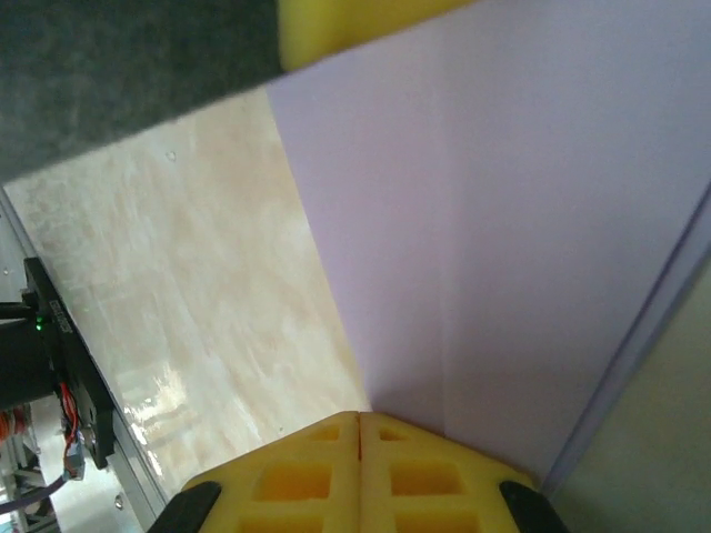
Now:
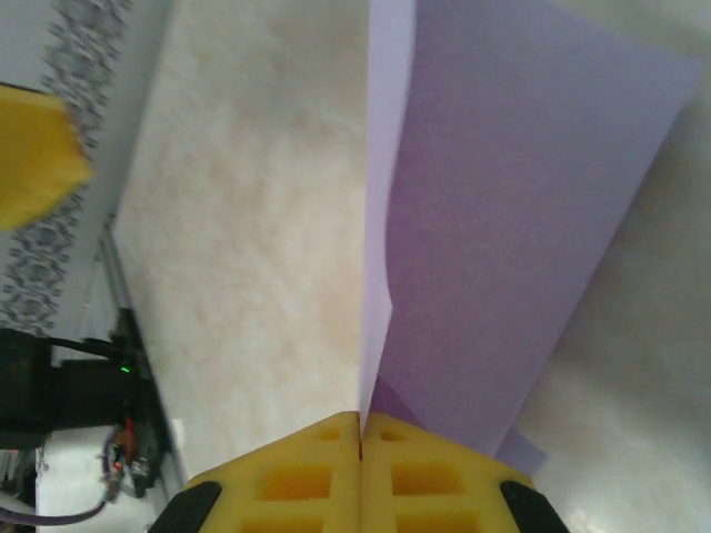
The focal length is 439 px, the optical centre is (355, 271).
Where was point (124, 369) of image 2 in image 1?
[39, 327]
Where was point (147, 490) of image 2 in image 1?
[107, 458]
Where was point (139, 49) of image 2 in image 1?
out of view
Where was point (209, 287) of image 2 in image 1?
[84, 186]
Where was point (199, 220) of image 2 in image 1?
hidden
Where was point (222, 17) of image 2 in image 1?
out of view
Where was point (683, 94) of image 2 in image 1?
out of view
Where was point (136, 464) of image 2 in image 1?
[81, 432]
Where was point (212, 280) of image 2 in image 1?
[83, 175]
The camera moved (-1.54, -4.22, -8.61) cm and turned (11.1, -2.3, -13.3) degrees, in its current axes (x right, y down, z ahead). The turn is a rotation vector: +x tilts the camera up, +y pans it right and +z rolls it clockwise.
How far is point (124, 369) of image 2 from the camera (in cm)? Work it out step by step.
In image 1: (39, 327)
Lens distortion: small
Corrected for the turn = (39, 327) rotated by (-11.1, 2.3, 13.3) degrees = (43, 339)
Shift in x = 43 − 124 = -81 px
Pixels from centre = 43 − 355 = -312 px
Depth = (focal length × move right − pixels from centre × move ahead) / shift = (439 × (-1.54) − (-312) × (-8.61)) / (-81) = (-676.06 − 2686.32) / (-81) = -3362.38 / (-81) = 41.5 cm
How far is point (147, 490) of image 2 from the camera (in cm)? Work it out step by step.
In image 1: (107, 458)
Lens distortion: small
Corrected for the turn = (107, 458) rotated by (-11.1, 2.3, 13.3) degrees = (59, 494)
Shift in x = 59 − 147 = -88 px
Pixels from centre = 59 − 355 = -296 px
Depth = (focal length × move right − pixels from centre × move ahead) / shift = (439 × (-1.54) − (-296) × (-8.61)) / (-88) = (-676.06 − 2548.56) / (-88) = -3224.62 / (-88) = 36.6 cm
